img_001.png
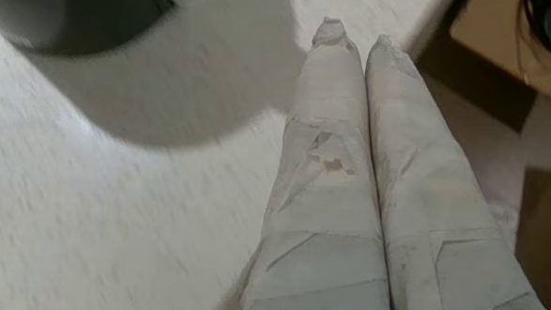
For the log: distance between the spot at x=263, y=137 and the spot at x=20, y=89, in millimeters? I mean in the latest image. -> About 139 mm apart.
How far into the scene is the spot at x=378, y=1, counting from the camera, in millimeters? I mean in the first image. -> Its depth is about 366 mm.
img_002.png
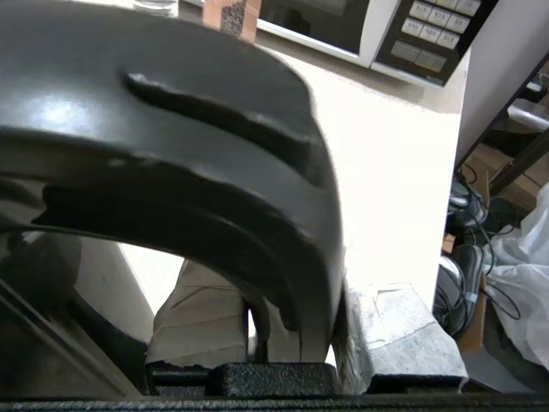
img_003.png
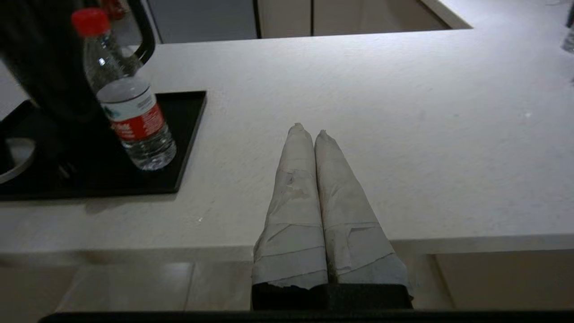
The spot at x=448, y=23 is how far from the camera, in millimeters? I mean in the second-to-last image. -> Its depth is about 438 mm.
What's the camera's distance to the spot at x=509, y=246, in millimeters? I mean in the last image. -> I'd estimate 329 mm.
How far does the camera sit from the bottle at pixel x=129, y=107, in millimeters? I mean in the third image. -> Estimated at 331 mm.
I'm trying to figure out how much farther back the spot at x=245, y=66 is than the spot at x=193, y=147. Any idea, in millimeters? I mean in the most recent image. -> Approximately 170 mm.
